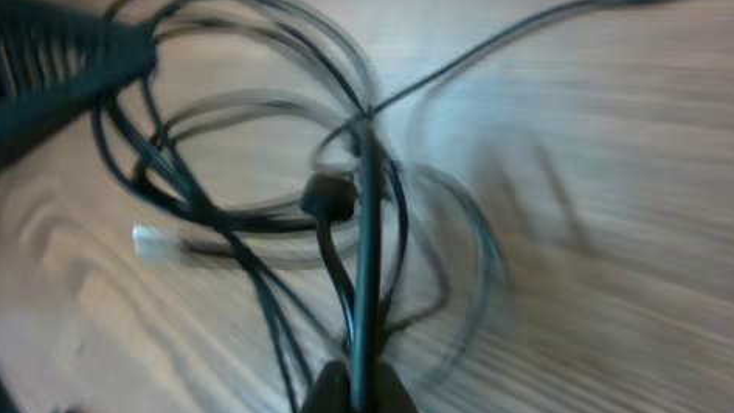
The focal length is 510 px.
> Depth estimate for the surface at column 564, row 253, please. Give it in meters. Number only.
0.228
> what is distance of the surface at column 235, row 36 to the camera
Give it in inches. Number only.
17.2
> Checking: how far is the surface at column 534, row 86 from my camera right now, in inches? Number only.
10.0
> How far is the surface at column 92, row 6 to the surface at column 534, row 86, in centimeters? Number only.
66.6
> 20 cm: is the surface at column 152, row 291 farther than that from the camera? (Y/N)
Y
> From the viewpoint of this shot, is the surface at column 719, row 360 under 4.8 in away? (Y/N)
N
